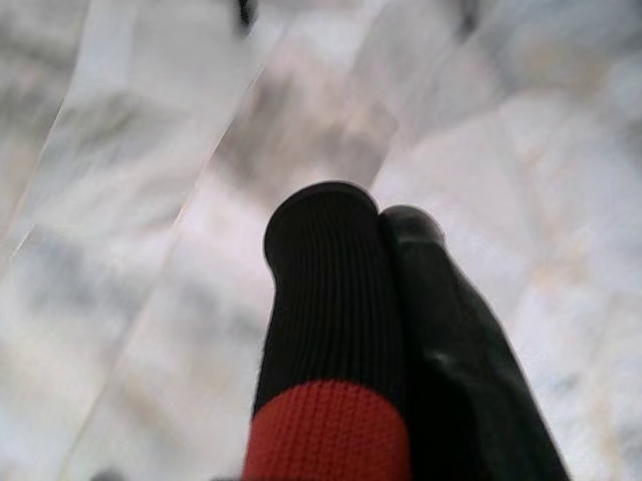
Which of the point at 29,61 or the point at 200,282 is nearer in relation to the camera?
the point at 200,282

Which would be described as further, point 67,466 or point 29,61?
point 29,61

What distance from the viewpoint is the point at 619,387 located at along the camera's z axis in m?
0.699

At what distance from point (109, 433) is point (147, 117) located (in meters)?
0.580

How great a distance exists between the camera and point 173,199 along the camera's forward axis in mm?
768

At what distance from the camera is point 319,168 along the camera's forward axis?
78.0 cm

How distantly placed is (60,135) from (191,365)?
1.745ft

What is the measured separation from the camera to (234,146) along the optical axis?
0.796m

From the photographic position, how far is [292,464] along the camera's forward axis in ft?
0.356

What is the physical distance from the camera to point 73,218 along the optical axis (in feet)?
2.496

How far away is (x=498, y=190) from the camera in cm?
78.4

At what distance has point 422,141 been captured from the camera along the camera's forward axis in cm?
80.3

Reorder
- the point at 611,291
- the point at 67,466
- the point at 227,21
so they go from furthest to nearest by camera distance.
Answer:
the point at 227,21
the point at 611,291
the point at 67,466

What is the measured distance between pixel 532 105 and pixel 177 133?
71.7cm

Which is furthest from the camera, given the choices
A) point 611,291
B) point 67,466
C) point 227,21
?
point 227,21

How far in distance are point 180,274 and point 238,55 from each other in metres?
0.469

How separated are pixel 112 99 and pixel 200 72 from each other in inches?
7.30

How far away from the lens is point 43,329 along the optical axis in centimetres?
69.7

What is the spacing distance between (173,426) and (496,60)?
3.039ft

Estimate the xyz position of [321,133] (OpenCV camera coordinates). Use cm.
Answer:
(0.2, -19.9, 80.1)

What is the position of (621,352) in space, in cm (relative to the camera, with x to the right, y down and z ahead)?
(53.2, 20.7, 71.9)

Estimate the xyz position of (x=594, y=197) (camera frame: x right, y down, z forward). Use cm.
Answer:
(53.0, -7.3, 78.7)

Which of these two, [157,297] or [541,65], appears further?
[541,65]
